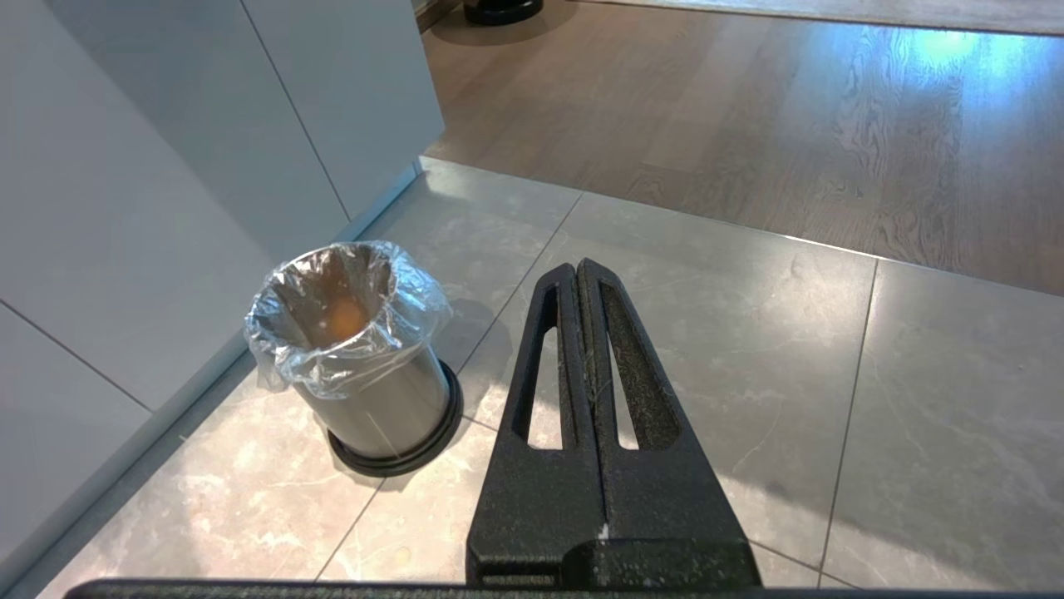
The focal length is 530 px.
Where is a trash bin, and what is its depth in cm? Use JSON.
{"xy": [349, 313], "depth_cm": 77.5}
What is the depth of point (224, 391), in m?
0.961
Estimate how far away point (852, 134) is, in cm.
119.9
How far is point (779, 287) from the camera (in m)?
0.946
